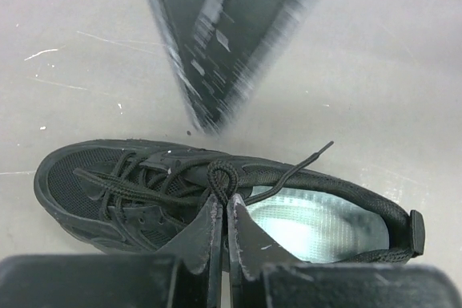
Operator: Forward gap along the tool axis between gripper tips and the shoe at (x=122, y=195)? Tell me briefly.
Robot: Still 0.026 m.
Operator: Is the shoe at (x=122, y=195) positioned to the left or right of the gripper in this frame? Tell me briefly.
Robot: left
